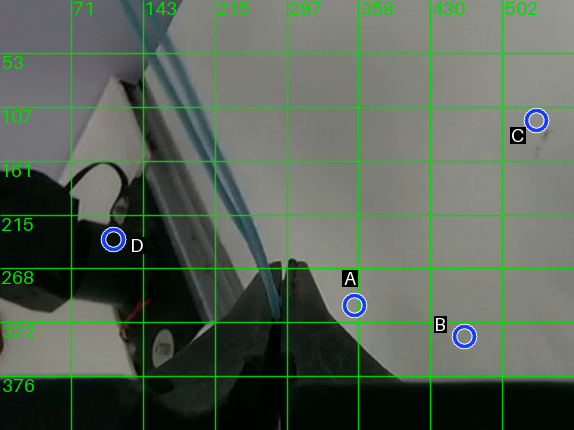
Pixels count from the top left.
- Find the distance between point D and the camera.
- 446 mm.
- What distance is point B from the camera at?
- 247 mm.
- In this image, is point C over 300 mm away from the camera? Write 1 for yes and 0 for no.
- 0
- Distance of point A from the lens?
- 303 mm.
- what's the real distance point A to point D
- 222 mm.
